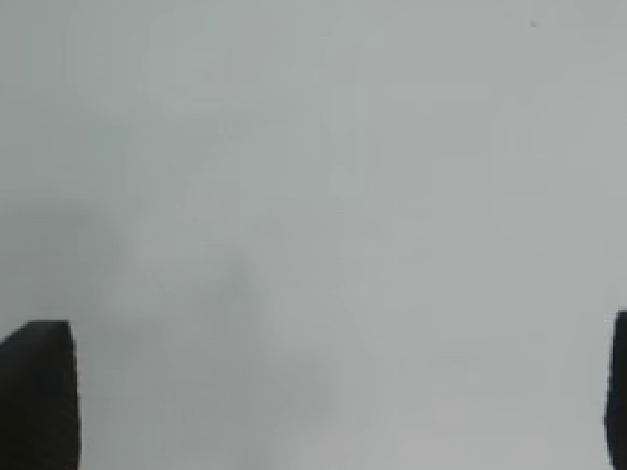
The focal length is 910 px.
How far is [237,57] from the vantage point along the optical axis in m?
0.52

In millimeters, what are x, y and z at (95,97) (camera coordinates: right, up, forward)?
(-121, 77, 506)

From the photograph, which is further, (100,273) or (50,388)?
(100,273)

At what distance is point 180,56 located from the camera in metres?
0.52

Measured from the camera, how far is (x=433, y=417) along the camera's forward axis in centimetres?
36.1

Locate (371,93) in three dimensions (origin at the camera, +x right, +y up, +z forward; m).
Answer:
(0.031, 0.076, 0.482)

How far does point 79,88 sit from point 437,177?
213 millimetres

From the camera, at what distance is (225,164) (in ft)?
1.51

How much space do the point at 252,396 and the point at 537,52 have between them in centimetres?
24.6

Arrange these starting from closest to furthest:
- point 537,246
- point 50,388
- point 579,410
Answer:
1. point 50,388
2. point 579,410
3. point 537,246

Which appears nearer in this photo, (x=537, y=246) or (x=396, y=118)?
(x=537, y=246)

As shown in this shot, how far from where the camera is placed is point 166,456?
364mm

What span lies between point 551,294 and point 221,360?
5.56 inches

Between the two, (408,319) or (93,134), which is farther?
(93,134)

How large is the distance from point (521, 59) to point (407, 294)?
0.17 m

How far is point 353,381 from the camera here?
1.230 feet

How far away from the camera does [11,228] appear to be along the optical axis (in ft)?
1.48

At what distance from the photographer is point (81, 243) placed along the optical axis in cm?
43.9

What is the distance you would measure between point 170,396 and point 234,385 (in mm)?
26

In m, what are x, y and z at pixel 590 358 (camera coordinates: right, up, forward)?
(0.110, -0.049, 0.369)

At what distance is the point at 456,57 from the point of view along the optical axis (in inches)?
19.41

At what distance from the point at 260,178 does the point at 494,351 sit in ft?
0.48

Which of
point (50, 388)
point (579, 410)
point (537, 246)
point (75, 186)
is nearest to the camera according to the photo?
point (50, 388)
